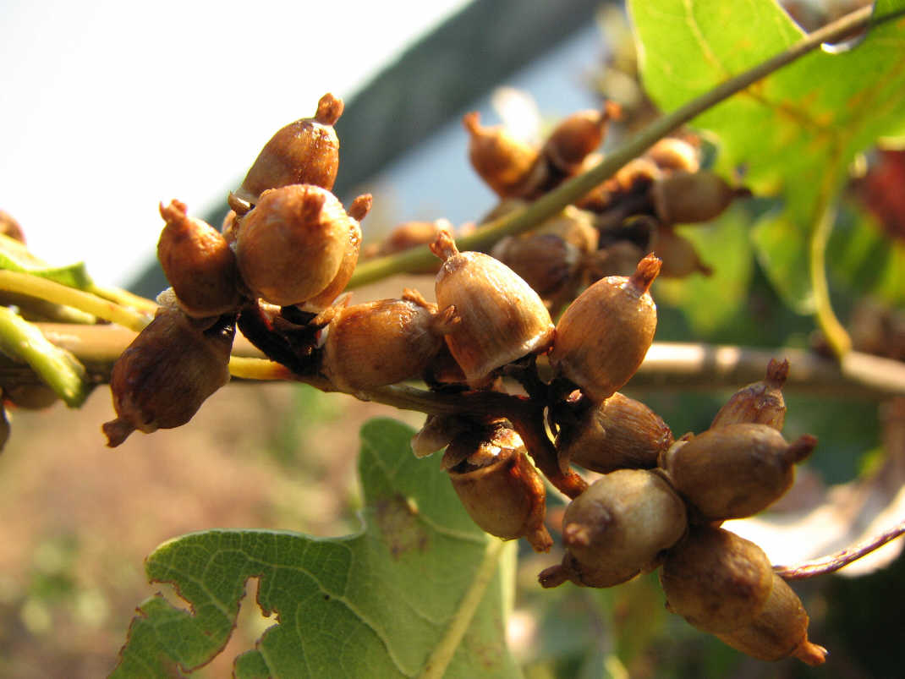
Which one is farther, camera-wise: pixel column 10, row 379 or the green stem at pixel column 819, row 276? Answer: the green stem at pixel column 819, row 276
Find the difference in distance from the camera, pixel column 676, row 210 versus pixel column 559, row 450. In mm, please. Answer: 21 mm
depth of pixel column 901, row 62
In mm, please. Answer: 75 mm
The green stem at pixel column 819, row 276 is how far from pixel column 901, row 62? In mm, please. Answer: 19 mm
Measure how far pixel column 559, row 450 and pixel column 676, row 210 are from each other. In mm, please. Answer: 26 mm
